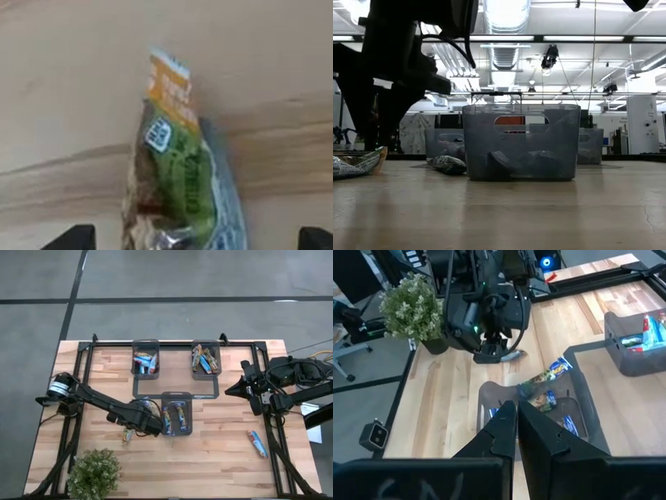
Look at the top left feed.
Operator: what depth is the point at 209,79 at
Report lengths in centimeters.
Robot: 15.3 centimeters.
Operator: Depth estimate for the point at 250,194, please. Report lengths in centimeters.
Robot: 15.5 centimeters.
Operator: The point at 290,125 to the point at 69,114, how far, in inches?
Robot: 2.6 inches.
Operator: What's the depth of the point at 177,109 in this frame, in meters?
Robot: 0.139 meters.
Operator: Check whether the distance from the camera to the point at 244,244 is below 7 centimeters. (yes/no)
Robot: No.
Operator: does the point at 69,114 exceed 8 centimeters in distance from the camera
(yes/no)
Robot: Yes.
